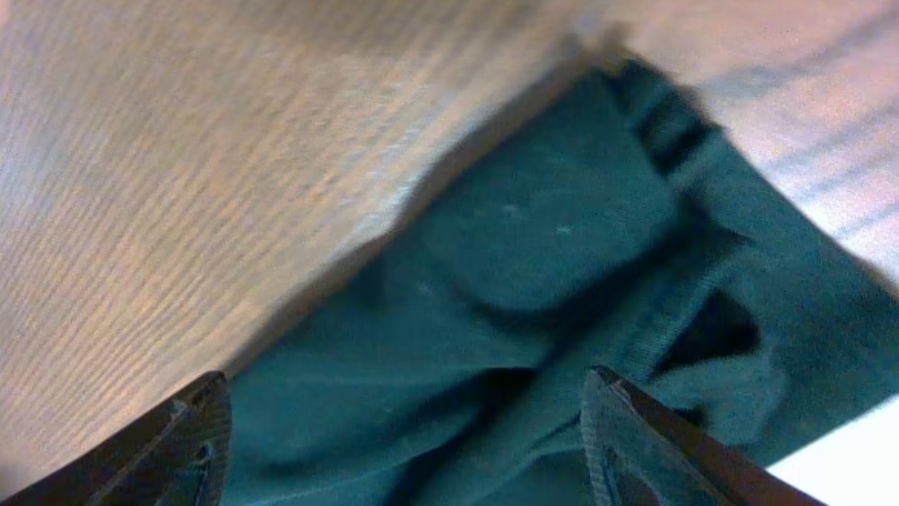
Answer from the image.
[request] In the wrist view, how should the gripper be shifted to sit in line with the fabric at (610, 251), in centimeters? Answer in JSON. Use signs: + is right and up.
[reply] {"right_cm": 6.2, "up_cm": 0.3}
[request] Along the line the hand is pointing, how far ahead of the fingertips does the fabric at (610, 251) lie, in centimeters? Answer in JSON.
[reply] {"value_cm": 6.1}
